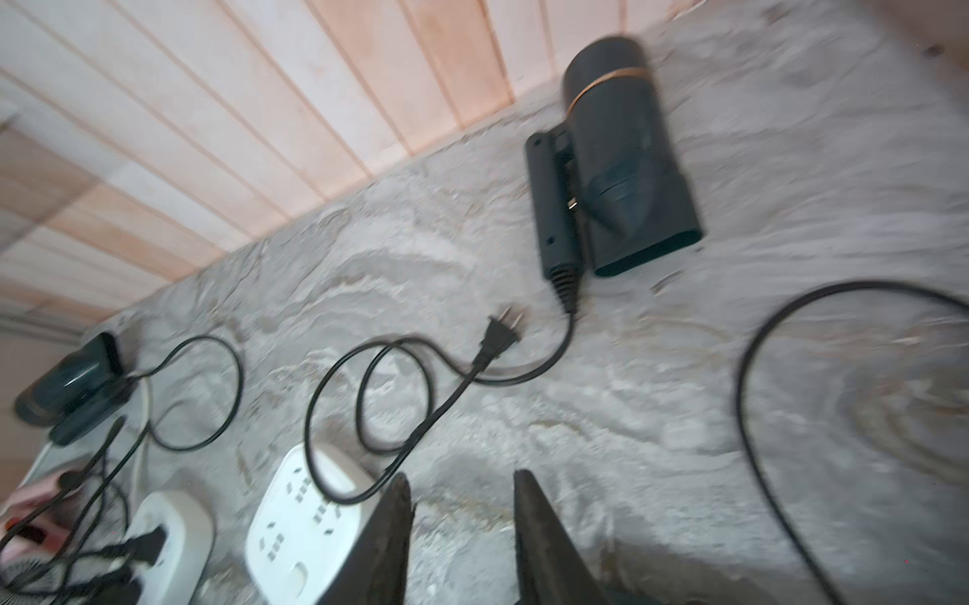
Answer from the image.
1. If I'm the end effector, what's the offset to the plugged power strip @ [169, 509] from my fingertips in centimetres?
left 28.8 centimeters / down 23.1 centimeters / forward 14.3 centimeters
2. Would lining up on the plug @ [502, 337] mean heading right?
yep
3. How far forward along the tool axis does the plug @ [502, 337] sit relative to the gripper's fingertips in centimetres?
~15.9 centimeters
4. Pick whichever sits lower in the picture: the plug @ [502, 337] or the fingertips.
the fingertips
